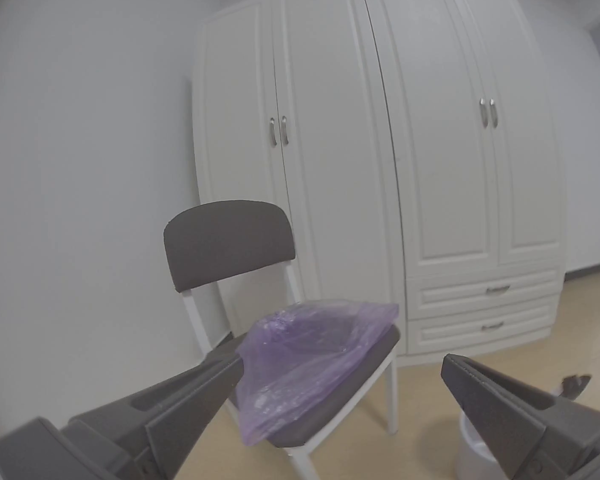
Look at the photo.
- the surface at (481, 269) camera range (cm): 66.2
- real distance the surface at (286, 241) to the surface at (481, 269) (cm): 74.6
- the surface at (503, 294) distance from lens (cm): 64.3
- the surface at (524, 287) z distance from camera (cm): 60.9
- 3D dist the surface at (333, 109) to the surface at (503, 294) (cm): 99.4
